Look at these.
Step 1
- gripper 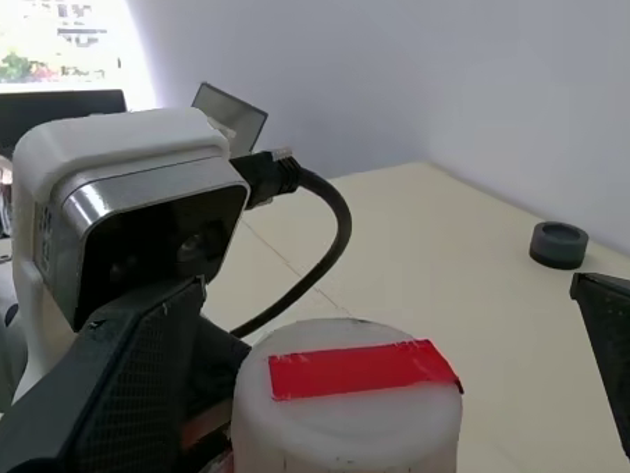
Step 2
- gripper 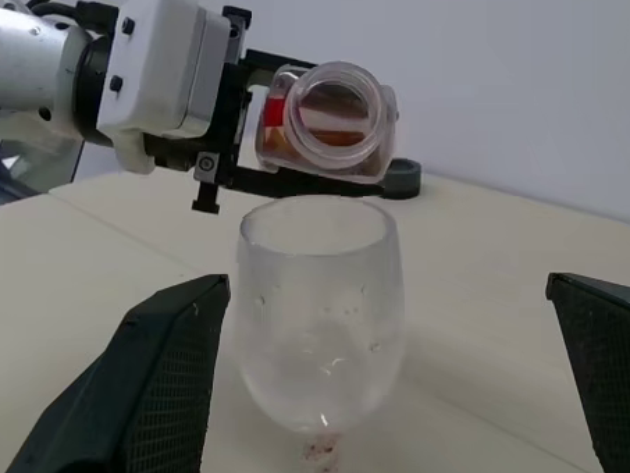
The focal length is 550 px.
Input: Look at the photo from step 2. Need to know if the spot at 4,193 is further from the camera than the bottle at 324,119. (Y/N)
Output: Y
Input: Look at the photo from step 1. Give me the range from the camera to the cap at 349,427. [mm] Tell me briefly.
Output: It's roughly 82 mm from the lens.
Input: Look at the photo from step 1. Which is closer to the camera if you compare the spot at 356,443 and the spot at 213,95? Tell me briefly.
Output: The spot at 356,443, it seems.
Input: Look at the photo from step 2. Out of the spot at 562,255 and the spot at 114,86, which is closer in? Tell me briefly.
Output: The spot at 114,86, by the look of it.
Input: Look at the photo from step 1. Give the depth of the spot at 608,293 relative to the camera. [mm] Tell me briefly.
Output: The depth is 91 mm.
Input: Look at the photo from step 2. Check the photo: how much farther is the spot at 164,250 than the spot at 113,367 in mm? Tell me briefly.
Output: by 502 mm
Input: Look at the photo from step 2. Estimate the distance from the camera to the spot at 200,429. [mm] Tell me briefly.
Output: That's 84 mm.
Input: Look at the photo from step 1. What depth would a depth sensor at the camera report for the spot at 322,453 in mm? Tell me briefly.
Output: Somewhere near 79 mm.
